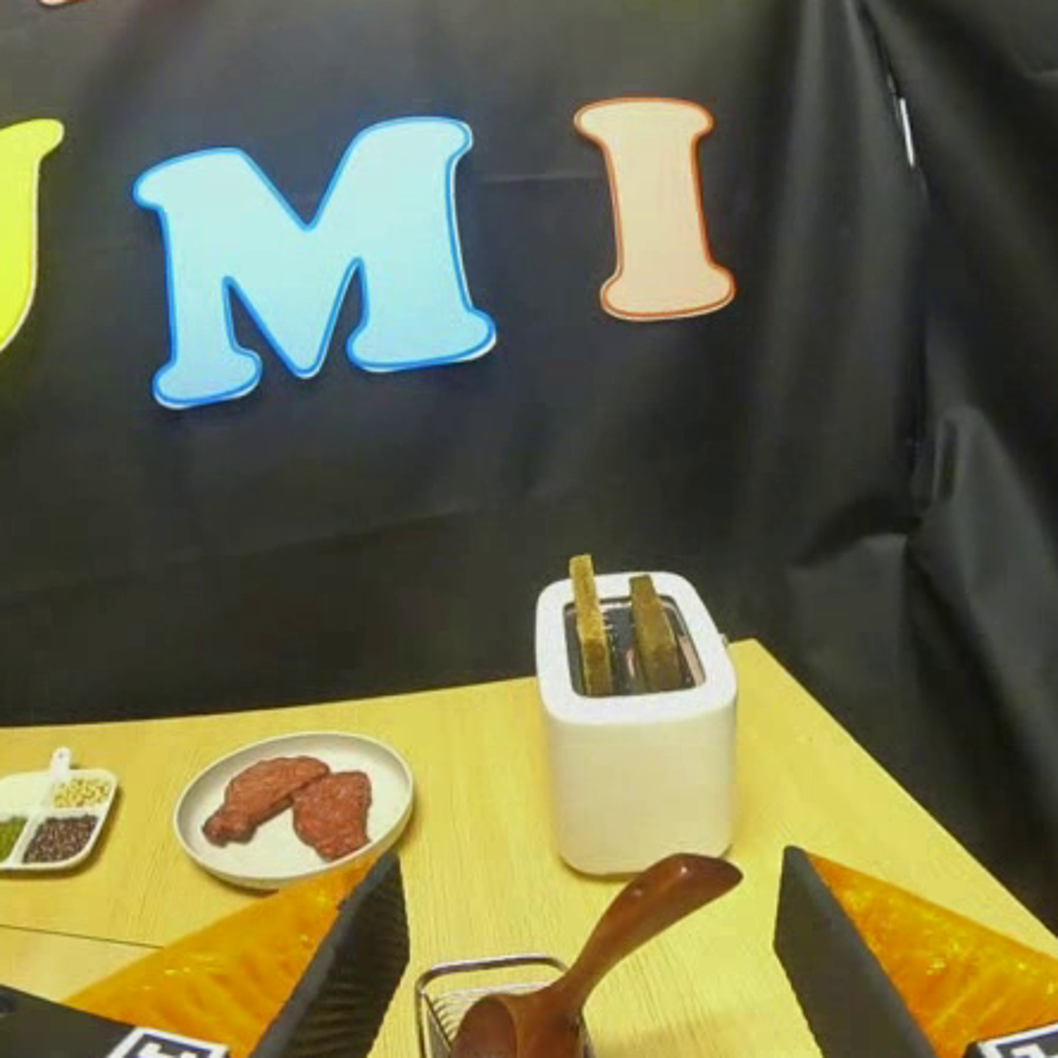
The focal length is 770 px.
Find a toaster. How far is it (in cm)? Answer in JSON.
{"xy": [637, 727], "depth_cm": 42.8}
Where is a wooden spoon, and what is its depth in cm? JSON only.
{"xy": [649, 916], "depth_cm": 25.0}
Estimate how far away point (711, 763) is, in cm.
44.4
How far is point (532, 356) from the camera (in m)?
0.79
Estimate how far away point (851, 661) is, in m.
0.93
